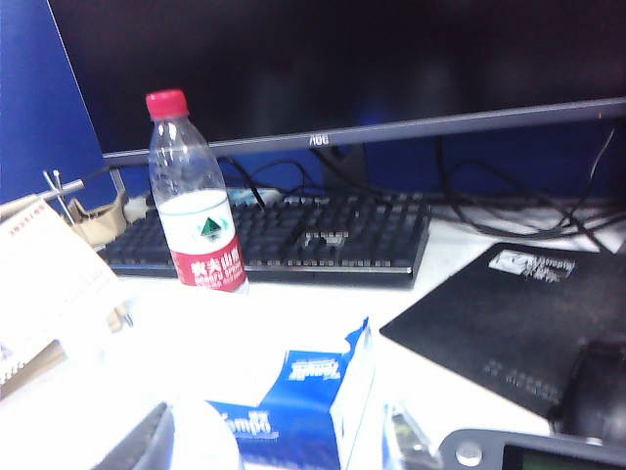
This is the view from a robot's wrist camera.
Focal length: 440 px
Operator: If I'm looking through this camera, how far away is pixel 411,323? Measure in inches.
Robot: 15.7 in
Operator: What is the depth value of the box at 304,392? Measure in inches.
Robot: 10.5 in
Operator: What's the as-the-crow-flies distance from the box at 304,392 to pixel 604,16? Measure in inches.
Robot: 15.7 in
